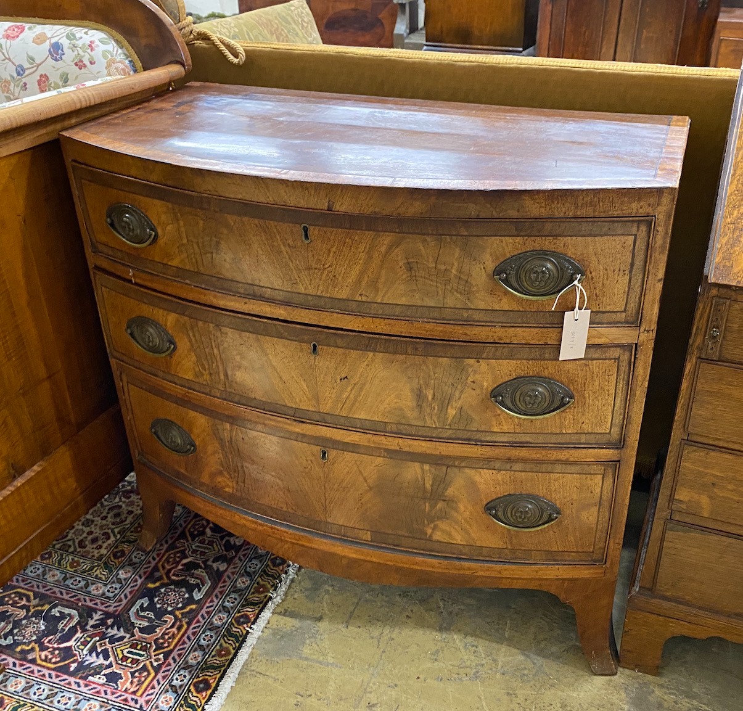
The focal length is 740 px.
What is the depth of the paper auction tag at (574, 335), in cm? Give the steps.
Edges: (577, 310), (571, 359)
Real size ≈ 6.6 cm
Size in pixels = √((577 - 571)² + (359 - 310)²) = 49 px
Depth = focal length · real size / size in pixels = 740 · 6.6 / 49 = 99.7 cm
